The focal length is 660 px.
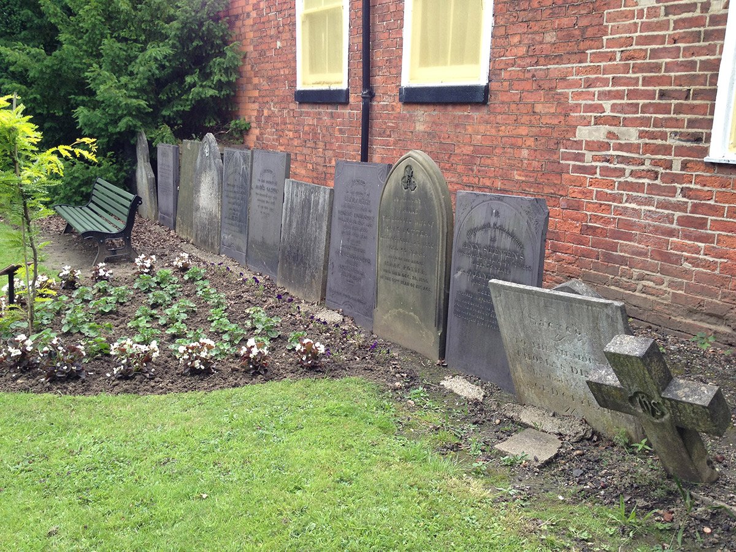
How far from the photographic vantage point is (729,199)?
481 centimetres

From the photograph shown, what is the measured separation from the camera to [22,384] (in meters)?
4.90

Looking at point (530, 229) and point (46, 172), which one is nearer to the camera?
point (530, 229)

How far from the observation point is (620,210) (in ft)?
18.6

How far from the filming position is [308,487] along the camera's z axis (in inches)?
139

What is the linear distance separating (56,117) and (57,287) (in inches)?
267

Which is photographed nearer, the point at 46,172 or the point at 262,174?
the point at 46,172

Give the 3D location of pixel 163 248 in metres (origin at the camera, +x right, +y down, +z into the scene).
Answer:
(-2.96, -0.39, 9.55)

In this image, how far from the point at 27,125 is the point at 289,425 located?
3.08 meters

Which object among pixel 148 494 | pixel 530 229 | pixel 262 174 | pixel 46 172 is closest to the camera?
pixel 148 494

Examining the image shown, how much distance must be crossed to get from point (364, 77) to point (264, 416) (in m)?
5.46

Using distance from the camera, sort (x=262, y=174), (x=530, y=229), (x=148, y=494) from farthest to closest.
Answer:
(x=262, y=174)
(x=530, y=229)
(x=148, y=494)

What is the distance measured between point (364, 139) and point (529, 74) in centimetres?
283

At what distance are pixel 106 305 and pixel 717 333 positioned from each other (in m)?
5.40

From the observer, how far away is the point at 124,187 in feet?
40.8

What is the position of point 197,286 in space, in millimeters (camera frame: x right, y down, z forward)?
(-1920, 121, 7449)

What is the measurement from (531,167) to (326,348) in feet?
8.84

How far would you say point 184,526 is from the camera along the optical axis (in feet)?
10.5

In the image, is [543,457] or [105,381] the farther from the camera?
[105,381]

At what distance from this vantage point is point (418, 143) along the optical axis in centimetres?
780

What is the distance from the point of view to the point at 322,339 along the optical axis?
5.84m

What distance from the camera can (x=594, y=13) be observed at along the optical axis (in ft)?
18.6

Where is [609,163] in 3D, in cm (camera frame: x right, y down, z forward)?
(209, -97, 570)
